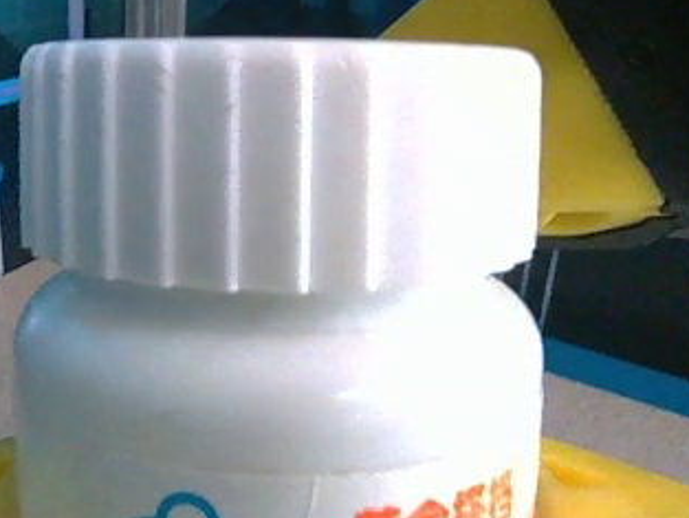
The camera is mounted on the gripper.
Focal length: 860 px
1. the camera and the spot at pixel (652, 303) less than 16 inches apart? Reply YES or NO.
NO
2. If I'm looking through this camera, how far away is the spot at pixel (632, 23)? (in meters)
0.154 meters
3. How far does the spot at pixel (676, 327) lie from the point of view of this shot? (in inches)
25.0 inches
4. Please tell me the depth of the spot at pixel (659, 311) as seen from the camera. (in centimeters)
63.8 centimeters
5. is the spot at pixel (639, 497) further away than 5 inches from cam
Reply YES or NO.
NO
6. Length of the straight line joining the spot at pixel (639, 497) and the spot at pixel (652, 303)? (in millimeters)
590 millimeters
